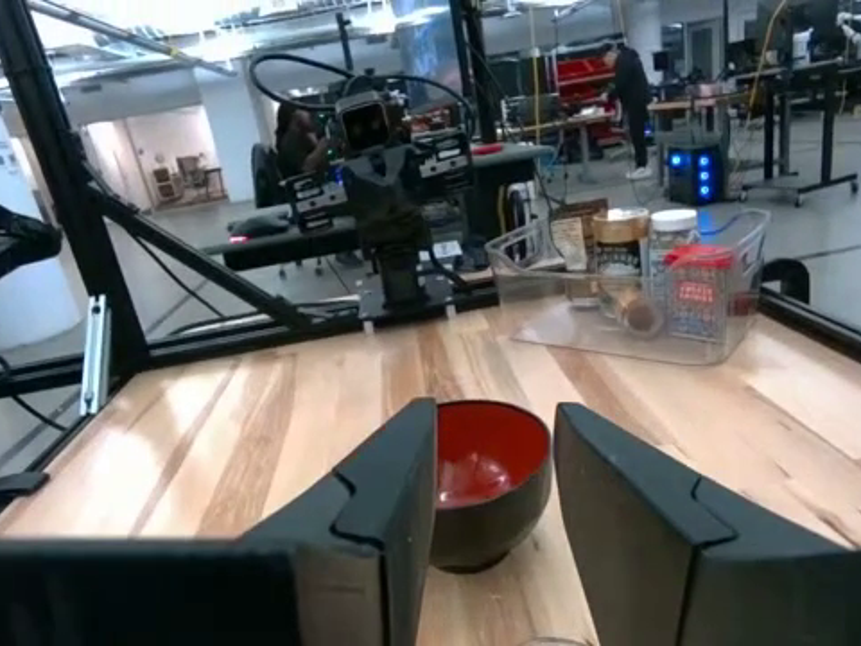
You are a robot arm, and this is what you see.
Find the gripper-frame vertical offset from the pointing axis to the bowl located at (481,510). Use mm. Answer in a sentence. Aligning the fingers with the bowl located at (481,510), as seen in the wrist camera, takes a vertical move of 129 millimeters down.
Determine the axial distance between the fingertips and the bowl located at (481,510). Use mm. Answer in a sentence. In the gripper's forward direction, the gap from the tips to the bowl located at (481,510) measures 140 millimeters.
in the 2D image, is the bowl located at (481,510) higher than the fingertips No.
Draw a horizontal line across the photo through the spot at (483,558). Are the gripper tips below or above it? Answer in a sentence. In the photo, the gripper tips are above the spot at (483,558).
